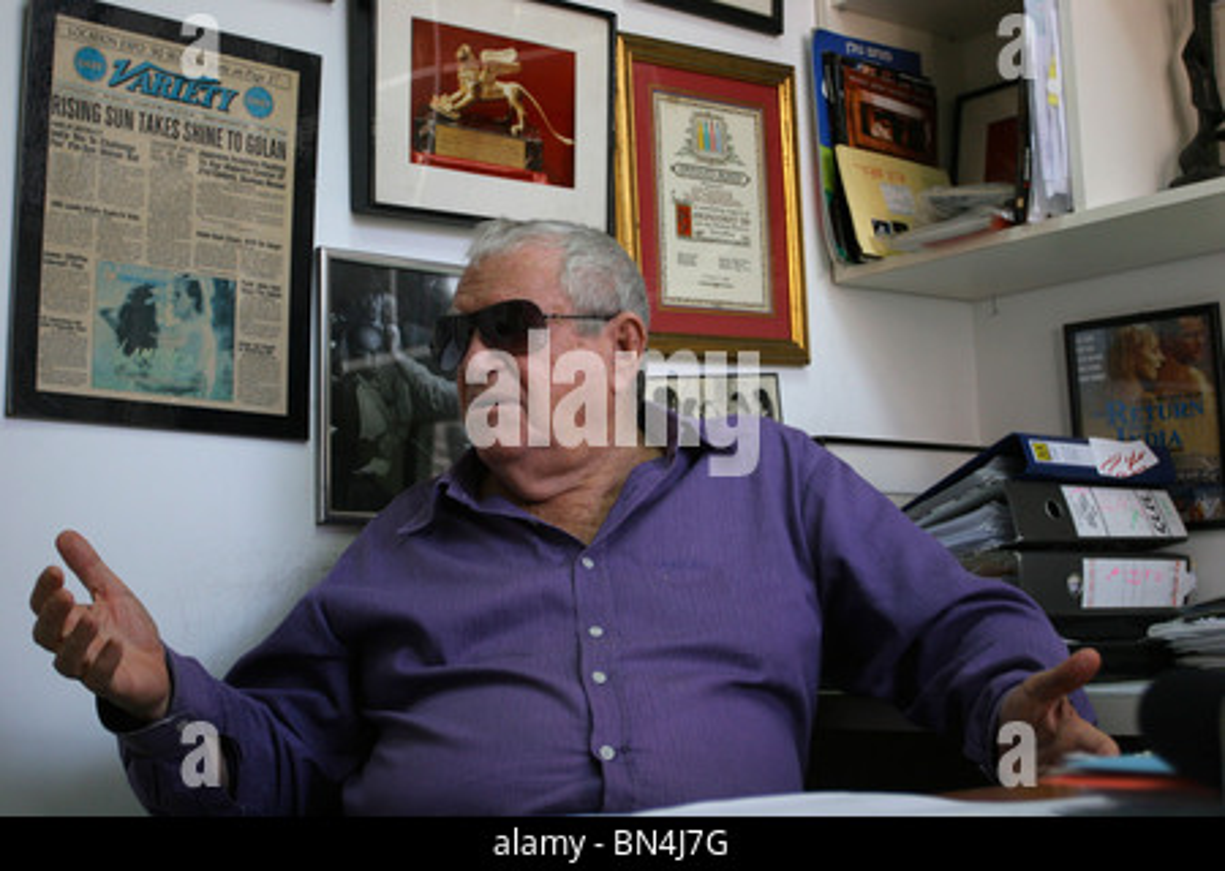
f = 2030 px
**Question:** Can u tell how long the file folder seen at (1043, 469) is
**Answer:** about 0.30 metres

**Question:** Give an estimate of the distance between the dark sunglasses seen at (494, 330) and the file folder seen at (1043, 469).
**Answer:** about 0.63 metres

